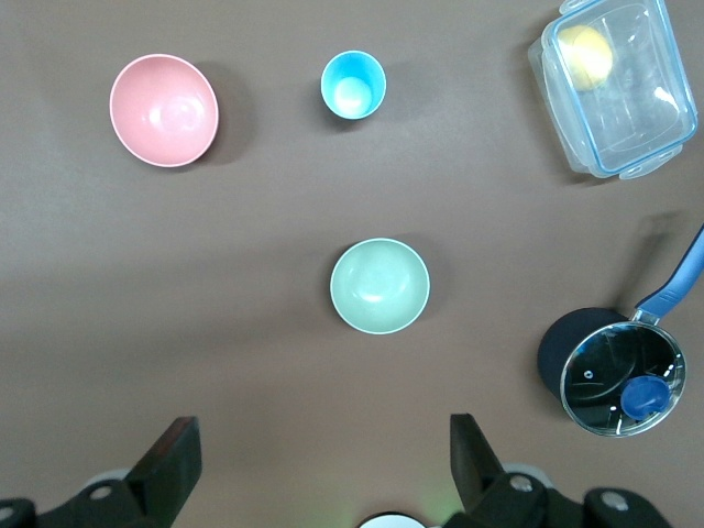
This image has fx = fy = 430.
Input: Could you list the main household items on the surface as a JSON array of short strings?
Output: ["pink bowl", "blue cup", "green bowl", "clear plastic container", "pot with a glass lid"]
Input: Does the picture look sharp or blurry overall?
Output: Mostly sharp, with soft shadows
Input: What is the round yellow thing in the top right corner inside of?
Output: It is inside a clear plastic container with a light blue rim.
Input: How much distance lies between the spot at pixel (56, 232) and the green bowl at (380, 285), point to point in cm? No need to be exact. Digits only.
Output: 47
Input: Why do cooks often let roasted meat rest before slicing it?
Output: So it keeps more of its juices
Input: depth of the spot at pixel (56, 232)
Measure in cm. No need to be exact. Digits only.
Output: 61
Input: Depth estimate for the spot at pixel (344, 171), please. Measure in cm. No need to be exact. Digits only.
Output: 60
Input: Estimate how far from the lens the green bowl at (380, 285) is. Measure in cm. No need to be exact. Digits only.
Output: 63
